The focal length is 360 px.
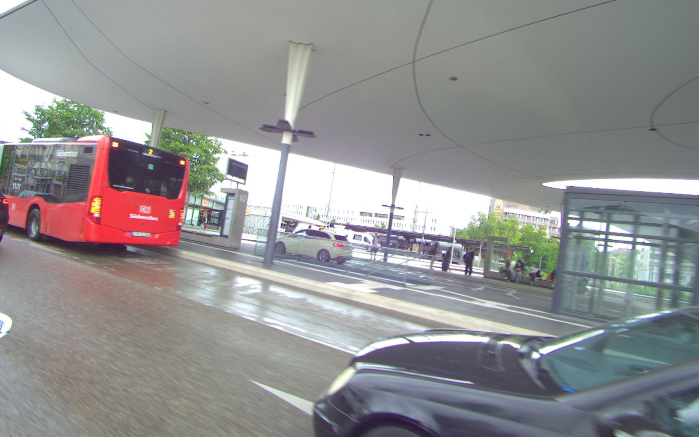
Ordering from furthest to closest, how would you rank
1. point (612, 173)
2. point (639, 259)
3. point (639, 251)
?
point (612, 173), point (639, 259), point (639, 251)

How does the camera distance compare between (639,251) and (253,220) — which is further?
(253,220)

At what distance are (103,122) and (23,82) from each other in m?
19.1

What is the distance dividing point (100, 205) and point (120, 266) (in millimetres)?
1844

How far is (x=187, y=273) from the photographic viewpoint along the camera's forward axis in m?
8.66

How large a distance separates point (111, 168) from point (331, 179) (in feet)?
147

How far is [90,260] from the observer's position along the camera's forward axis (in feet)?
28.9

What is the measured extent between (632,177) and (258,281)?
71.2 feet

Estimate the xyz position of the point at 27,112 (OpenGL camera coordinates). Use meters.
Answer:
(-31.45, 9.95, -35.67)

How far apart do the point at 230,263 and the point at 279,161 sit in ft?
11.5

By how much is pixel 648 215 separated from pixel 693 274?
1506 mm

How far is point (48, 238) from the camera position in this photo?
10474 millimetres

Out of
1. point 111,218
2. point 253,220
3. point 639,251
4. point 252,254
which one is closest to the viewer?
point 639,251

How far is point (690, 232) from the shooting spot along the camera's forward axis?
821cm

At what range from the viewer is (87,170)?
9.42 metres

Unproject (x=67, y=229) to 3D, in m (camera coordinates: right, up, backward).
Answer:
(-7.45, -0.29, -9.54)

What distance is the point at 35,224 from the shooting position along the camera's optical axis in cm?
1086

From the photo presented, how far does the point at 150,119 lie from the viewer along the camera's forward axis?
946 inches

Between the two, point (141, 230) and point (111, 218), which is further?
point (141, 230)

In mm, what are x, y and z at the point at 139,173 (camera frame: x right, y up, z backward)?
(-5634, 1156, -9714)

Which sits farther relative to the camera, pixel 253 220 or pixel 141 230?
pixel 253 220

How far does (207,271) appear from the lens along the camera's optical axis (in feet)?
33.3

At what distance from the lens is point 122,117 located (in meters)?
26.6
